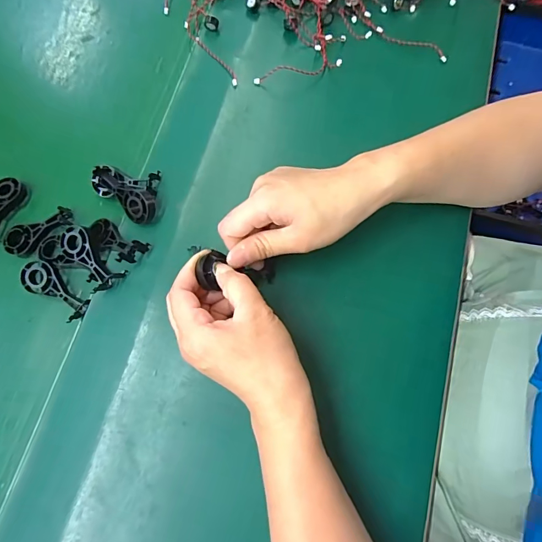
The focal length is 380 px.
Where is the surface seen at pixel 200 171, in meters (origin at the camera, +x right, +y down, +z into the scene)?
(-0.066, -0.092, 0.349)

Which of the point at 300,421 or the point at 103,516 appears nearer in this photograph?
the point at 300,421

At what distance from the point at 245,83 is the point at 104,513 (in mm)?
389

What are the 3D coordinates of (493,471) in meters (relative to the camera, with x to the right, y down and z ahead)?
(0.187, 0.169, 0.318)

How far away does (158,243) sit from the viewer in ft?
1.081

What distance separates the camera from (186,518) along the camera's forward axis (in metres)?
0.273

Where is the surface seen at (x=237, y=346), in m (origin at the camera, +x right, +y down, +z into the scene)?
(-0.020, 0.046, 0.229)

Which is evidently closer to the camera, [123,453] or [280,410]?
[280,410]

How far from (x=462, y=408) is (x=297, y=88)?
34.4 cm

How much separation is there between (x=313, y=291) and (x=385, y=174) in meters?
0.112

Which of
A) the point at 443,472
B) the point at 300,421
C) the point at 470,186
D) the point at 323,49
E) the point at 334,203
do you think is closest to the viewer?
the point at 300,421

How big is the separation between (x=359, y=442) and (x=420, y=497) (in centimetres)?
5.8

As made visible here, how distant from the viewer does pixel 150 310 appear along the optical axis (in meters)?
0.310

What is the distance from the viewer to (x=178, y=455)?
0.913 ft

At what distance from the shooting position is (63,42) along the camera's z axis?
1.336 ft

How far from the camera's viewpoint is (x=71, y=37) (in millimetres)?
404

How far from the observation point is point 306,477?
0.214 meters

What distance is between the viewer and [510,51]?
788 millimetres

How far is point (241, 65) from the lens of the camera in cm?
38.2

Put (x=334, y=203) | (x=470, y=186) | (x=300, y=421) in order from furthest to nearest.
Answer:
1. (x=470, y=186)
2. (x=334, y=203)
3. (x=300, y=421)

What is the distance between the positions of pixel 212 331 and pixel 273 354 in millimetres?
41

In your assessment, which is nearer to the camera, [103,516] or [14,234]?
[103,516]

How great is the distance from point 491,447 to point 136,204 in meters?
0.368
